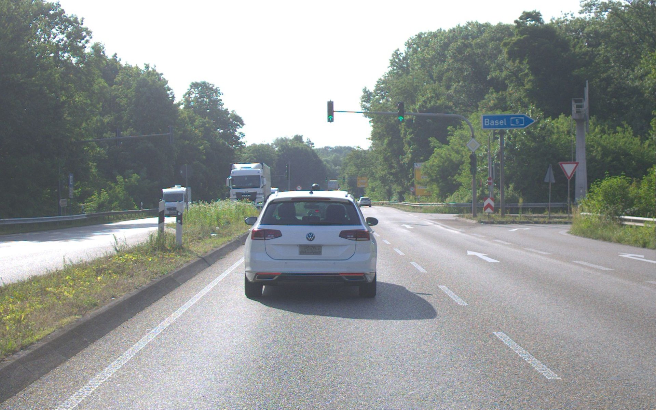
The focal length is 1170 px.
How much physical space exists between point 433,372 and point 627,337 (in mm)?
3466

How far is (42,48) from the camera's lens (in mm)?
63746

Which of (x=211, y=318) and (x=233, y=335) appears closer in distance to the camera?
(x=233, y=335)

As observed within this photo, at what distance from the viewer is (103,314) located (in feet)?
41.5

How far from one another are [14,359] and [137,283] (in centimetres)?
720

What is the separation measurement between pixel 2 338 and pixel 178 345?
1745 millimetres

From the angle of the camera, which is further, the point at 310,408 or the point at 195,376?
the point at 195,376

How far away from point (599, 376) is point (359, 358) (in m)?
2.10

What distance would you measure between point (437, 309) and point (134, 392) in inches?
268

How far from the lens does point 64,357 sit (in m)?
9.97

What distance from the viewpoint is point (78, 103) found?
76884 millimetres

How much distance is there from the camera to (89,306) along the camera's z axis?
42.4 ft

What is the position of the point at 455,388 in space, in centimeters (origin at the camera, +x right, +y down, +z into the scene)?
(101, 145, 910)

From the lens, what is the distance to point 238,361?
10315 mm

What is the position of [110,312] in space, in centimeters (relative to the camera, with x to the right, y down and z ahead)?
(-237, 122, 1289)

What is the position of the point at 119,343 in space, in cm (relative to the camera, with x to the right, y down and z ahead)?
(-198, 136, 1124)

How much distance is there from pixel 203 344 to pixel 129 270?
675cm

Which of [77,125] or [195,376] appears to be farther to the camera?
[77,125]

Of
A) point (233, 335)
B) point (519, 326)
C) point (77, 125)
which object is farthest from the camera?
point (77, 125)

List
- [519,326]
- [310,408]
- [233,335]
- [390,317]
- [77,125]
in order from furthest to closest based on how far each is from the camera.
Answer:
[77,125], [390,317], [519,326], [233,335], [310,408]

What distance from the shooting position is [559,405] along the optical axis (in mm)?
8252

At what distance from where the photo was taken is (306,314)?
14.1 m

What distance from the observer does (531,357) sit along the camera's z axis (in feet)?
34.8
